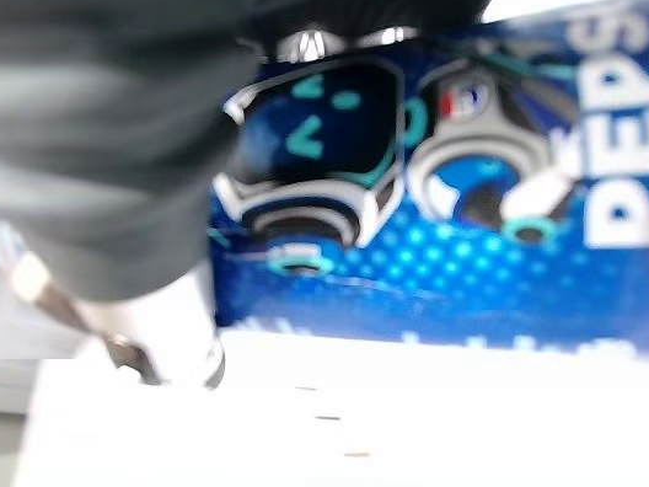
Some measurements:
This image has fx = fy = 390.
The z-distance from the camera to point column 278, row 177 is 2.7 inches.
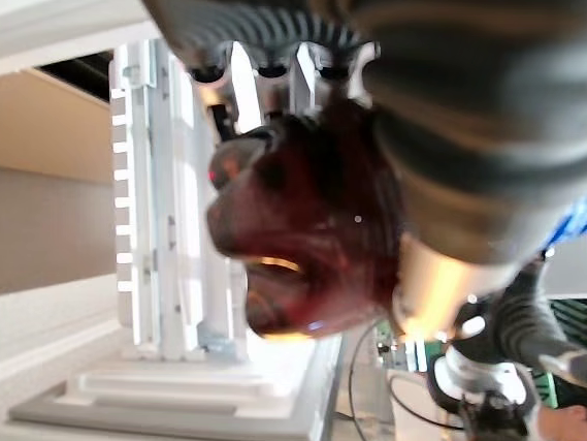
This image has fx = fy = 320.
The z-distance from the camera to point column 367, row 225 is 3.7 inches.
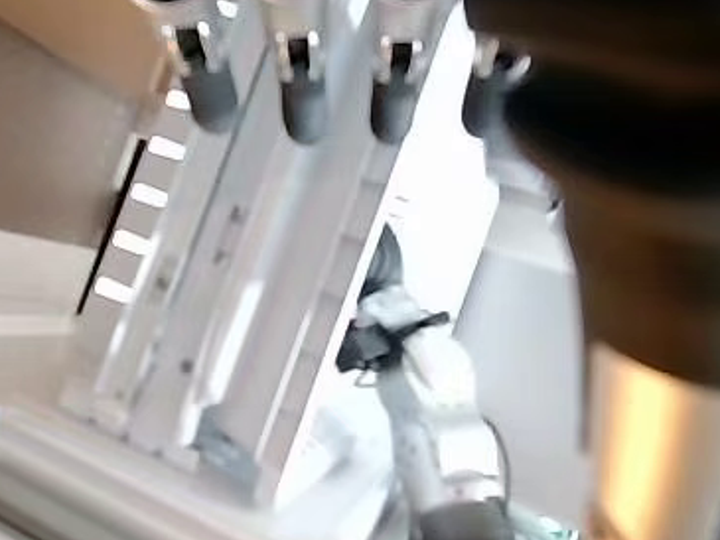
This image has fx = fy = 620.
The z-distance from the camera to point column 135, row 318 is 14.1 inches.
